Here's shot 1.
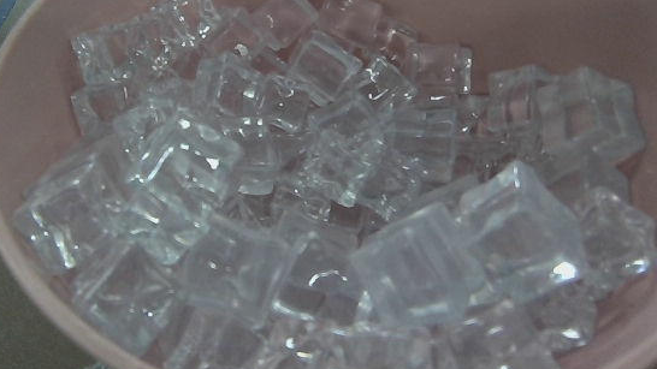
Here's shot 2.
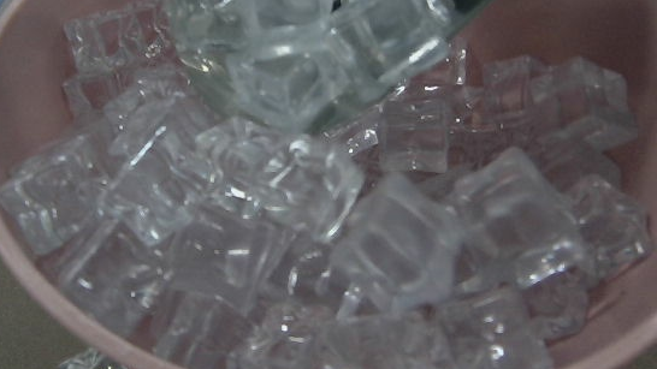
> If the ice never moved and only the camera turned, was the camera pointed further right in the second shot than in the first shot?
Yes.
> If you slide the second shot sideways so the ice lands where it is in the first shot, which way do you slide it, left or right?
Right.
